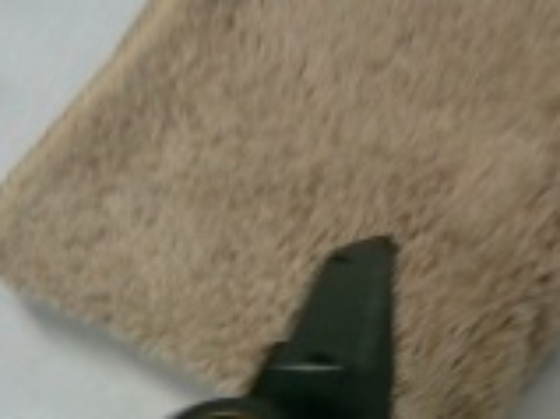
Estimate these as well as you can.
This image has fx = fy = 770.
[request] Please determine how far apart the surface at column 174, row 251 and the surface at column 8, row 255 are. Reply in plain English.
[reply] I'd say 3.8 centimetres.
[request] At what distance from the camera does the surface at column 170, row 146 appear? Reply in plain English.
[reply] 17.6 centimetres or so.
[request] How much distance separates the camera from the surface at column 8, row 255? Reply in plain English.
[reply] Its depth is about 17.5 centimetres.
[request] farther from camera: the surface at column 477, row 248 or the surface at column 117, row 357? Reply in plain English.
[reply] It's the surface at column 117, row 357.
[request] What distance is there between the surface at column 477, row 248 and the surface at column 117, row 357? Reply in plain English.
[reply] Close to 8.2 centimetres.
[request] The surface at column 304, row 72 from the surface at column 170, row 146, distance? Reply in plain English.
[reply] I'd say 3.3 centimetres.
